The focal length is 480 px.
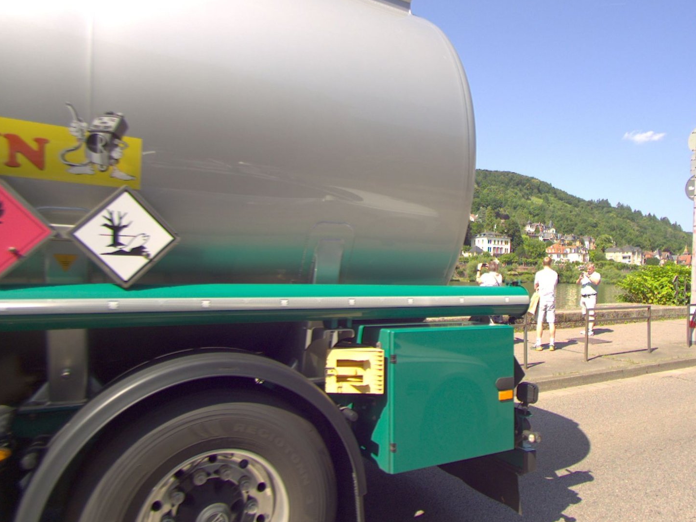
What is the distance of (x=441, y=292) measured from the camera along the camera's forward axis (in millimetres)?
2365

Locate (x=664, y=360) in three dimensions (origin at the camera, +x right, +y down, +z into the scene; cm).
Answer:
(565, 170, 794)

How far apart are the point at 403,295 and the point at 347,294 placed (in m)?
0.28

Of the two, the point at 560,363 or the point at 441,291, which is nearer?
the point at 441,291

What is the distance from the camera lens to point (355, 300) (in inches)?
86.6

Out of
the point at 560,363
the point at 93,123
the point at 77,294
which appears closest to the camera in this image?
the point at 77,294

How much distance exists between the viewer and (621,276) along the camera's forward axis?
808 inches

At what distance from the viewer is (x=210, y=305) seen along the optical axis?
1.91m

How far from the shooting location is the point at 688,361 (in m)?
8.18

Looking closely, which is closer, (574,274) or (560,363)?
(560,363)

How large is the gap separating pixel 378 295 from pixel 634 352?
8.08 meters

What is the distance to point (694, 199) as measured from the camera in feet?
32.2

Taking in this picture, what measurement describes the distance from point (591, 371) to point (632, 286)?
1516 cm

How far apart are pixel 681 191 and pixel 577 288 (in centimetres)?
307

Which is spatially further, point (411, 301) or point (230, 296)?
point (411, 301)

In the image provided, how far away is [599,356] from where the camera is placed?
7.91m

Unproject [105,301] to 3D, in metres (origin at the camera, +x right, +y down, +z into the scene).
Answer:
(-0.84, 0.14, 1.77)

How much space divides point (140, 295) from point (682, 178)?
11871 millimetres

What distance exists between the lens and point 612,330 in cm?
1100

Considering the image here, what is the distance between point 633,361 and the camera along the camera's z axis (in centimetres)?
760

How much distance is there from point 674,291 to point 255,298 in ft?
72.0

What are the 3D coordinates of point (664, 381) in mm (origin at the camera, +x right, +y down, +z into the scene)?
(4727, 1731, 6639)

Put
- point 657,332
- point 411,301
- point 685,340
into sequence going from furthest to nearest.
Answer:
point 657,332
point 685,340
point 411,301
